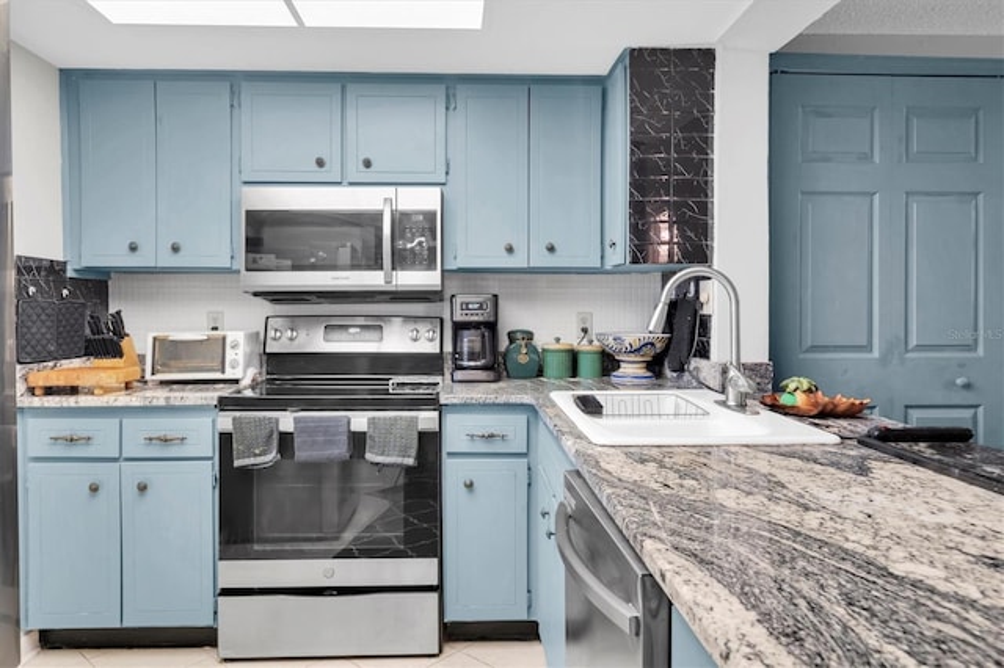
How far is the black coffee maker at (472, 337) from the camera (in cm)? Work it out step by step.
Edges: (474, 294), (476, 382)
True size ≈ 36.1 cm
Size in the image = sqrt((476 - 474)^2 + (382 - 294)^2) = 88 px
Focal length ≈ 660 px
Distance = focal length * true size / size in the image = 660 * 36.1 / 88 = 270.8 cm
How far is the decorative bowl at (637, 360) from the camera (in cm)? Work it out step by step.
Edges: (595, 338), (669, 338)
True size ≈ 29.4 cm
Size in the image = 669 - 595 = 74 px
Distance = focal length * true size / size in the image = 660 * 29.4 / 74 = 262.2 cm
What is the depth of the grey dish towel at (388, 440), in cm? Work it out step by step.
Edges: (365, 440), (418, 440)
True size ≈ 18.9 cm
Size in the image = 418 - 365 = 53 px
Distance = focal length * true size / size in the image = 660 * 18.9 / 53 = 235.4 cm
